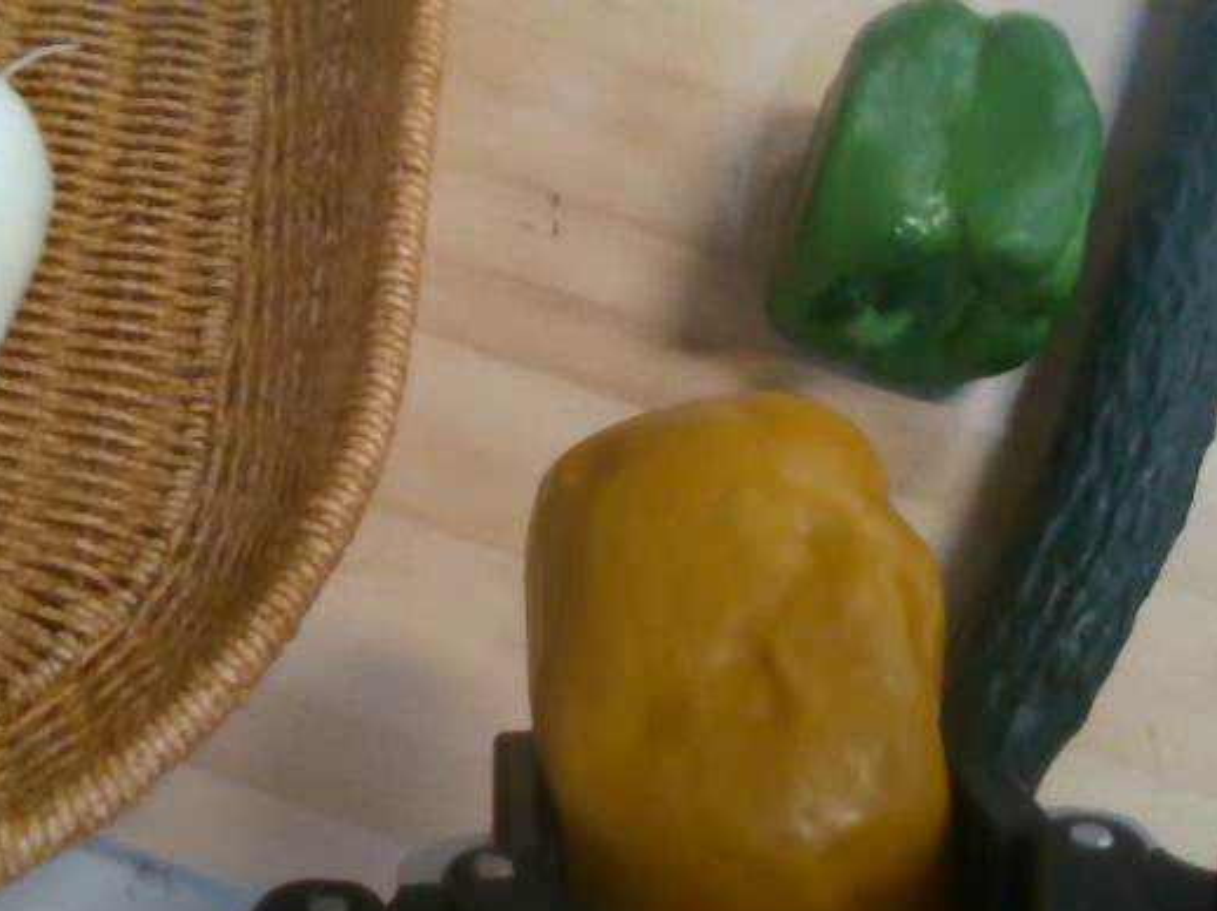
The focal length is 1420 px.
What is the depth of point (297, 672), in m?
0.327
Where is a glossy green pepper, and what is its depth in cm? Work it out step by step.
Location: (936, 240)
Endpoints: (810, 154), (1086, 234)
Apparent span = sqrt((1086 - 810)**2 + (234 - 154)**2) = 287 px
Actual span ~ 6.1 cm
Depth = focal length * actual span / apparent span = 1420 * 6.1 / 287 = 30.2 cm
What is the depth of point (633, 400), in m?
0.353
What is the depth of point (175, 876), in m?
0.313
